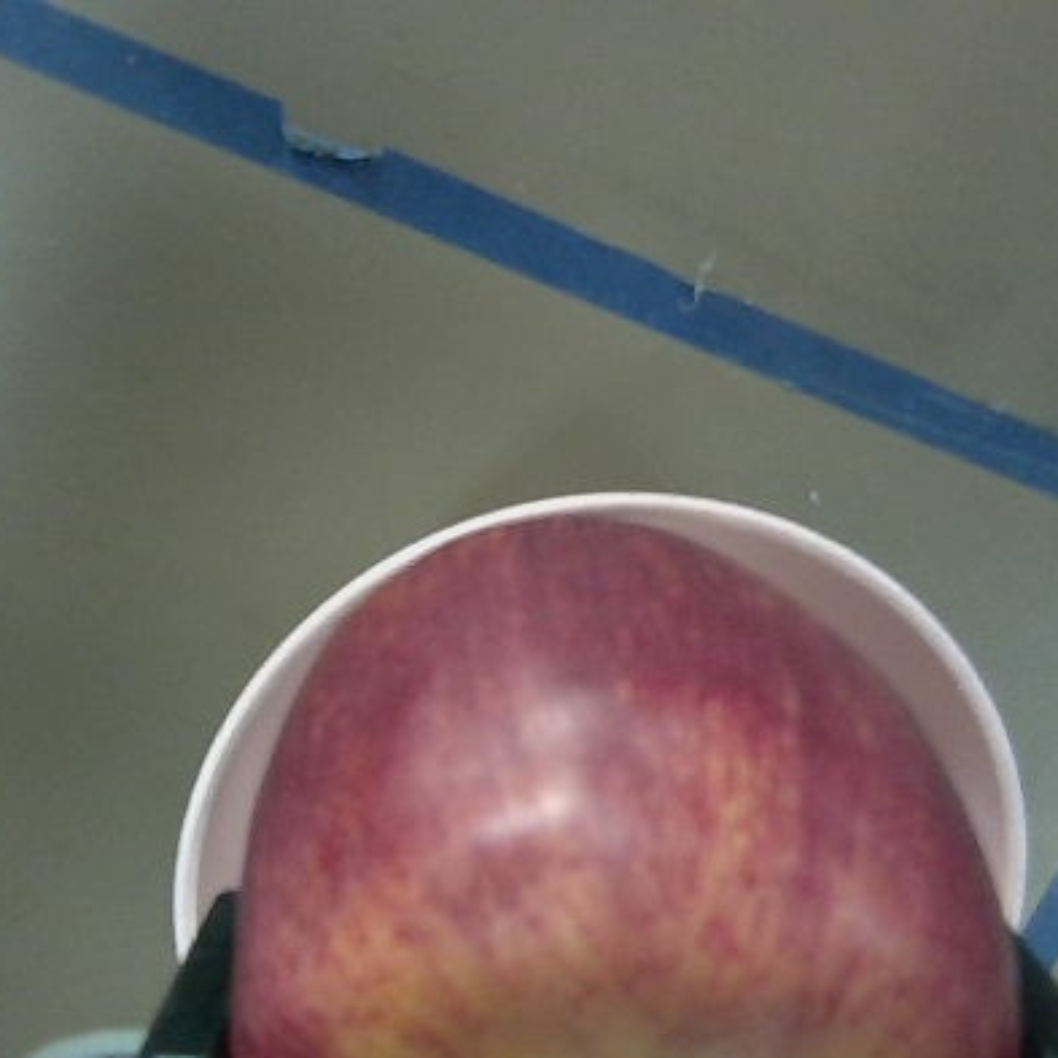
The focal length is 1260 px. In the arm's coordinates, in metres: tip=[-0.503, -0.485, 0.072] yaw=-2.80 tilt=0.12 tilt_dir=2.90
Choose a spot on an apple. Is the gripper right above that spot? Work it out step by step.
Apple: pixel (625, 975)
Spot straight below the gripper: (591, 947)
Gap right in the picture ≈ -0.005 m (as if seen from straight overhead; perspective puts the point's pixel right of the landing spot)
Gap up in the picture ≈ 0.023 m (as if seen from straight overhead; perspective puts the point's pixel below the landing spot)
Picture right, in the arm's axes = (cos(yaw), sin(yaw)) = (cos(-2.80), sin(-2.80)) = (-0.942, -0.335)
Picture up, in the arm's axes = (-sin(yaw), cos(yaw)) = (0.335, -0.942)
Move = gap right * picture right + gap up * picture up = -0.005 * (-0.942, -0.335) + 0.023 * (0.335, -0.942) = (0.012, -0.020) m
New position = tip + move = (-0.503, -0.485) + (0.012, -0.020) = (-0.491, -0.505) m
Length of the move = sqrt(0.012^2 + (-0.020)^2) = 0.023 m
Lined up (within 0.02 m)? 0.023 >= 0.02, so no
